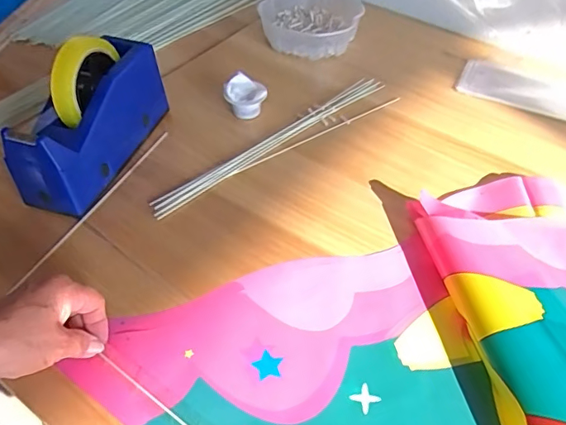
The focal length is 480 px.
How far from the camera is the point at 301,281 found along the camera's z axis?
452mm

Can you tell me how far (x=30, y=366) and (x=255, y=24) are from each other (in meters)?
0.627

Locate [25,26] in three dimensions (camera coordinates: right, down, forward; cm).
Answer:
(-41.0, -29.6, 79.7)

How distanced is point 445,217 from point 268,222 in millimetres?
182

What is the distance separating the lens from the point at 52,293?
14.01 inches

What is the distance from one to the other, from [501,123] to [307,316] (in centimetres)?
39.9

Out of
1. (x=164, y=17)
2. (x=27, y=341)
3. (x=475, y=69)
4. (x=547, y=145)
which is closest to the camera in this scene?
(x=27, y=341)

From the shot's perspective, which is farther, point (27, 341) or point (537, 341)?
point (537, 341)

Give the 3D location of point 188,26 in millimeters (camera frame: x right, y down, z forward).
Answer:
(-155, -306, 812)

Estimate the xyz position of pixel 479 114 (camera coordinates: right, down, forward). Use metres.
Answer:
(0.269, -0.133, 0.647)

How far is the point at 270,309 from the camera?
17.15 inches

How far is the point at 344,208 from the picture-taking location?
52.8 centimetres

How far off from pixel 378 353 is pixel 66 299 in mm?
255

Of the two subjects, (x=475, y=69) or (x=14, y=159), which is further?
(x=475, y=69)

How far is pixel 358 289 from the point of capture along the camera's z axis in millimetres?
453

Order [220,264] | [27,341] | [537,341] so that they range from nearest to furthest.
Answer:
1. [27,341]
2. [537,341]
3. [220,264]

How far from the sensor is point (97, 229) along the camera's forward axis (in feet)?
1.671

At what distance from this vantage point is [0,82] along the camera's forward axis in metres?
0.711

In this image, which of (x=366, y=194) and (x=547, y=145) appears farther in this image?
(x=547, y=145)

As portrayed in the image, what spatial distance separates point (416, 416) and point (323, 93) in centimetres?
48.1

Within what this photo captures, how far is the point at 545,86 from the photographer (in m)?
0.703

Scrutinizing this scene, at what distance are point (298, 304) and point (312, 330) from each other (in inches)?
1.06

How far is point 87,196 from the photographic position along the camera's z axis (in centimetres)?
51.3
